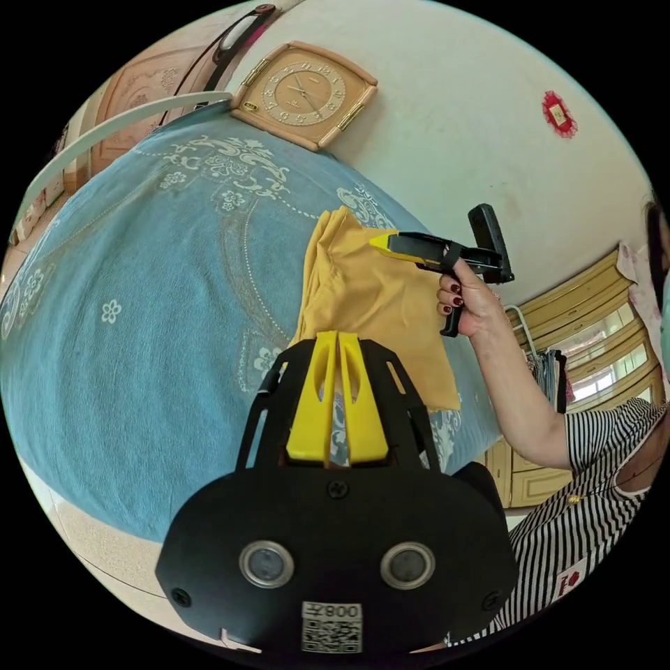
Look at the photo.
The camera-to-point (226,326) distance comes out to 188 mm.
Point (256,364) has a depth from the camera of 195 mm.
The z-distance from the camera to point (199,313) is 174 mm.
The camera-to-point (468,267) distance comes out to 202 mm.
